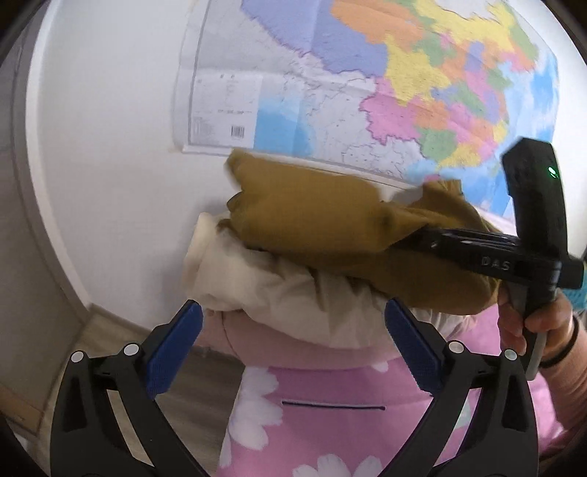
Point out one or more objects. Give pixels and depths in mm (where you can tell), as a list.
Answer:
- mustard-yellow garment [312, 216]
- large coloured map [367, 92]: 298 mm
- pink flowered bed cover [330, 400]

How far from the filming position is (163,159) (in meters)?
0.379

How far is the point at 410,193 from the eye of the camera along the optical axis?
1.254 ft

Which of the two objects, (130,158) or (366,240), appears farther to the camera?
(130,158)

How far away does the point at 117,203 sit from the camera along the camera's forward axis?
43.8 cm

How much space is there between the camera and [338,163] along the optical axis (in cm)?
36.8

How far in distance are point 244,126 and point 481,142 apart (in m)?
0.450

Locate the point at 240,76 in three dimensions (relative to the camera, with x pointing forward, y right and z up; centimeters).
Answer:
(29.7, -9.3, 26.7)

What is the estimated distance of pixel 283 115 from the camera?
1.089ft

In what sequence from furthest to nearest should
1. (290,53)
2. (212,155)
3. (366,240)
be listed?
(212,155) → (290,53) → (366,240)

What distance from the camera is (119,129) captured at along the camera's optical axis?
0.340 meters

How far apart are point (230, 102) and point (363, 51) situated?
235 millimetres

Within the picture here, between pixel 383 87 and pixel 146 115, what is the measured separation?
441 millimetres

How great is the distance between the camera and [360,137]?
1.113 feet

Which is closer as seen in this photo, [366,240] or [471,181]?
[366,240]

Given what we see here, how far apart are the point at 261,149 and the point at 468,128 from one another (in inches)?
15.39

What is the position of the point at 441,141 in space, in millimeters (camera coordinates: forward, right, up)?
(321, 261, 175)

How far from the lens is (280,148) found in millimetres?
362
